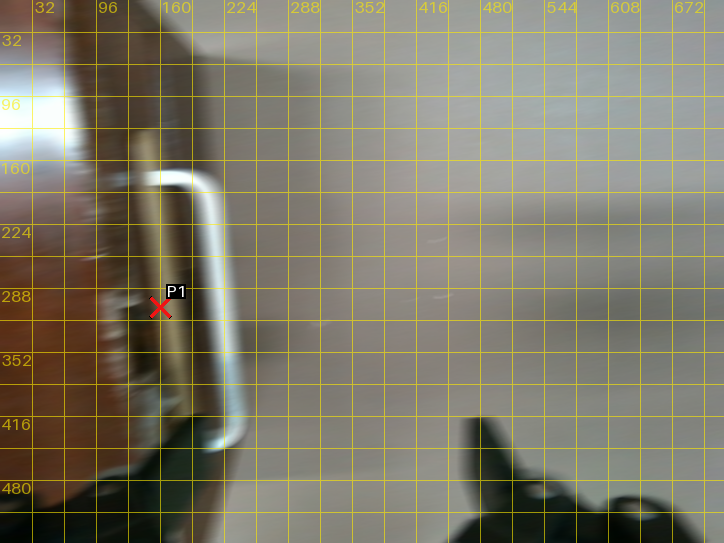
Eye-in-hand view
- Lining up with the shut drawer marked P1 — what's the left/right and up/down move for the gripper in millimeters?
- left by 99 mm, then up by 40 mm
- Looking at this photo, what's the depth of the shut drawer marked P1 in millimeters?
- 233 mm
